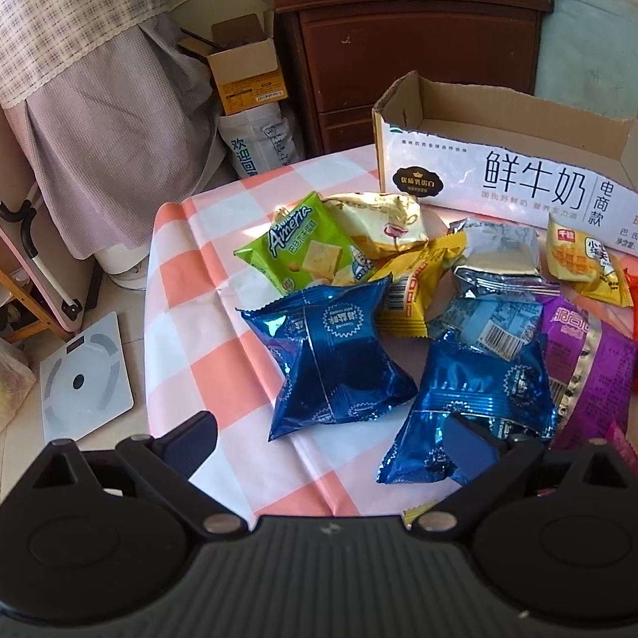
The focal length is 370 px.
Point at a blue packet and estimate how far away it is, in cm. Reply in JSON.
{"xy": [339, 358], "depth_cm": 17.6}
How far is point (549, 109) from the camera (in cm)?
31.5
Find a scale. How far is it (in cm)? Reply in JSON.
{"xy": [84, 378], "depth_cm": 62.7}
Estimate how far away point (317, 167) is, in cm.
36.0
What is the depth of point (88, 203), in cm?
52.0
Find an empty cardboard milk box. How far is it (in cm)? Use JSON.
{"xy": [531, 182], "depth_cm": 23.5}
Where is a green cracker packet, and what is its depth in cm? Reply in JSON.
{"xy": [305, 246], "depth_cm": 23.1}
